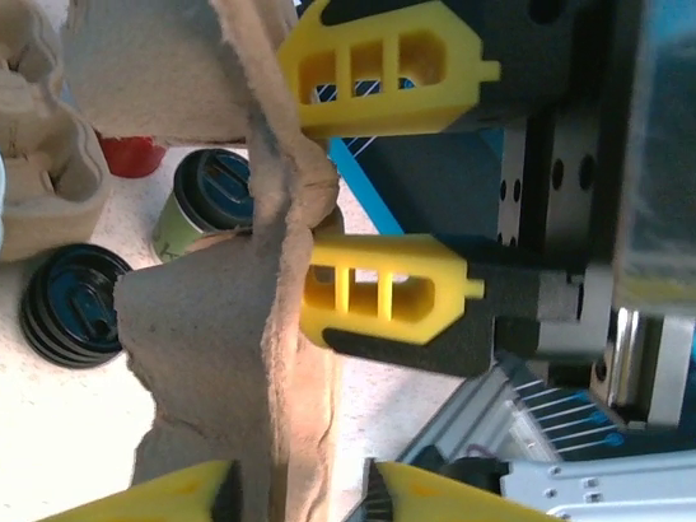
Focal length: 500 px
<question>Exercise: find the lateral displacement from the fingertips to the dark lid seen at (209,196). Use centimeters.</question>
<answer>That's 7.7 cm to the left.</answer>
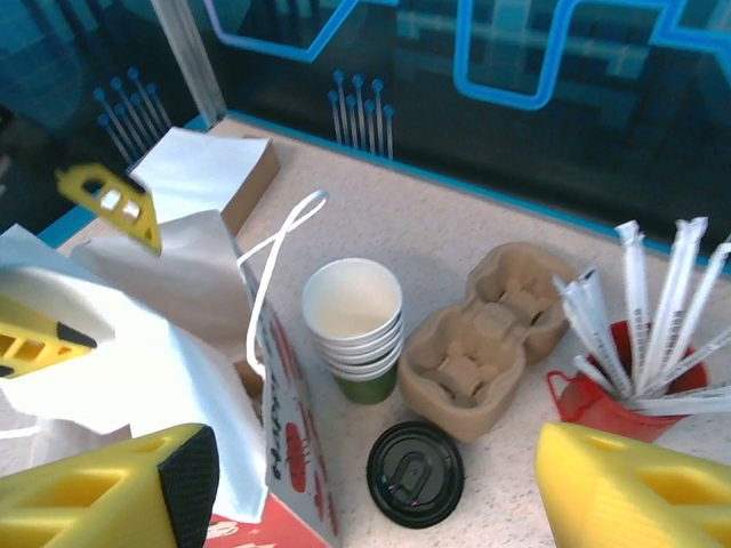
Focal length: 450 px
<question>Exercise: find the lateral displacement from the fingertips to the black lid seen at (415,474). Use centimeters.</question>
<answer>That's 4.2 cm to the right.</answer>
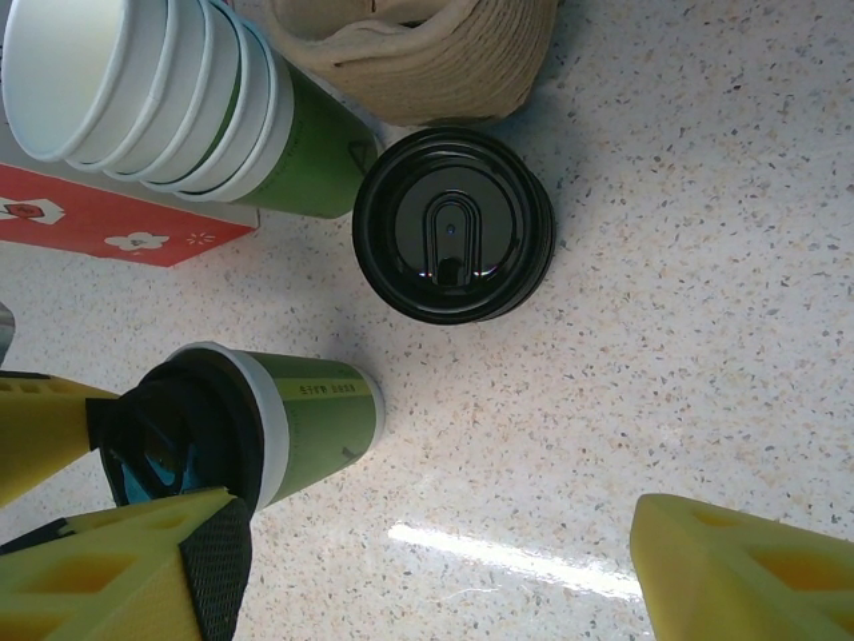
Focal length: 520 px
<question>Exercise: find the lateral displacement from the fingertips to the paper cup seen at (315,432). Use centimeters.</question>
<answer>That's 5.7 cm to the left.</answer>
